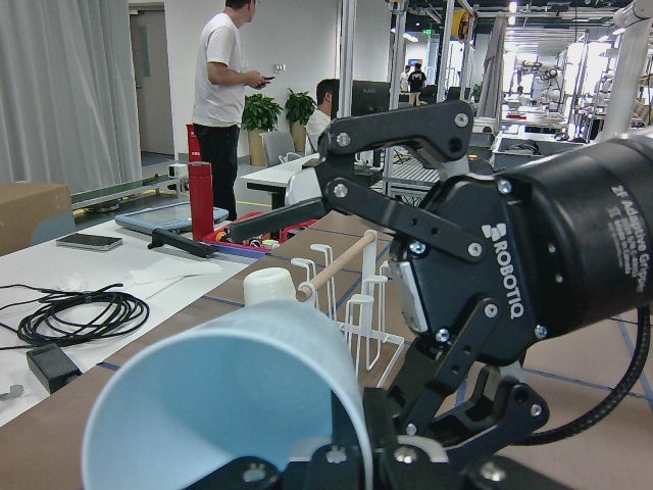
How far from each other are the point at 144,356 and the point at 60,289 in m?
1.040

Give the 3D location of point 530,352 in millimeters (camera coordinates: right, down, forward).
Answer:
(314, 165, 739)

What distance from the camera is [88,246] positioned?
1280mm

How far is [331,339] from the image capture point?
0.571 ft

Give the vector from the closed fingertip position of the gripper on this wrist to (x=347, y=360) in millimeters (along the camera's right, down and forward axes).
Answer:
(-6, -17, 9)

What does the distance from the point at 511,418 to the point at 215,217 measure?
135.4cm

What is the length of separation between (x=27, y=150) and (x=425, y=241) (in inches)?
163.87

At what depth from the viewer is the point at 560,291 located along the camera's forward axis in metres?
0.182

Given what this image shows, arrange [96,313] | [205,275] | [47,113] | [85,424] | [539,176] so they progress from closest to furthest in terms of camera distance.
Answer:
[539,176] → [85,424] → [96,313] → [205,275] → [47,113]

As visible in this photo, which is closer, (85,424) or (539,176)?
(539,176)

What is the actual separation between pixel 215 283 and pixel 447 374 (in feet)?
3.208

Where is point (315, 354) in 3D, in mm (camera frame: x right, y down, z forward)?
(-4, 31, 138)

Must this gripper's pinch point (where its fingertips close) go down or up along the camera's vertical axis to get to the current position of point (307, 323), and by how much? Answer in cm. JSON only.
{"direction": "up", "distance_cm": 3.0}

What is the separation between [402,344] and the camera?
73.5cm

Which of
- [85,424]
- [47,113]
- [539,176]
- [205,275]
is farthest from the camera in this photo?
[47,113]

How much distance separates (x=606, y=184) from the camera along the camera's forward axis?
0.595 feet

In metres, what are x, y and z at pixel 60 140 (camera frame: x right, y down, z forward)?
(-2.156, -0.857, 3.796)

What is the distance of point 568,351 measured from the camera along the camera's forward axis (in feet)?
2.452

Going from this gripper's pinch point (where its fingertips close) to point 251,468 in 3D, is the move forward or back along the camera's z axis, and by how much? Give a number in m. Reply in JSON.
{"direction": "back", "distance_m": 0.055}

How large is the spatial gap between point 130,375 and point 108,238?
1325mm

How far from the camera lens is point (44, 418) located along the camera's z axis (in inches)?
21.71

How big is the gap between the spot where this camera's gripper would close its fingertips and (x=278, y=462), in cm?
4.9

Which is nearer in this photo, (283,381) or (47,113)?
(283,381)

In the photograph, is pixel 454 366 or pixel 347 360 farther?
pixel 454 366

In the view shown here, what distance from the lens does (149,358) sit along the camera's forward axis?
149 millimetres

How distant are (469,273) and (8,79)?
4133 millimetres

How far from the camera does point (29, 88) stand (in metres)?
3.512
